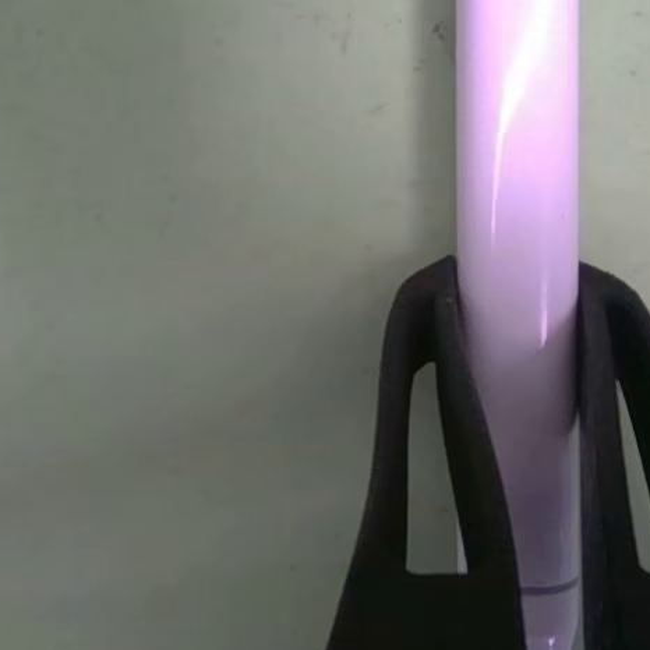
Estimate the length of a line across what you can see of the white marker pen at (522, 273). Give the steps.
Real size: about 1.5 cm
Edges: (459, 274), (576, 273)
Size in the image = sqrt((576 - 459)^2 + (274 - 273)^2) = 117 px
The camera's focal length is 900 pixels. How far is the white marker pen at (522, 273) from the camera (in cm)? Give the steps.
Distance from the camera = focal length * real size / size in the image = 900 * 1.5 / 117 = 11.5 cm
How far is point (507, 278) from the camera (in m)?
0.111
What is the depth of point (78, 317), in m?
0.131
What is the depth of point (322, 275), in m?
0.130
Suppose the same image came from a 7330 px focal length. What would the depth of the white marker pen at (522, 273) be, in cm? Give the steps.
Distance from the camera = focal length * real size / size in the image = 7330 * 1.5 / 117 = 94.0 cm
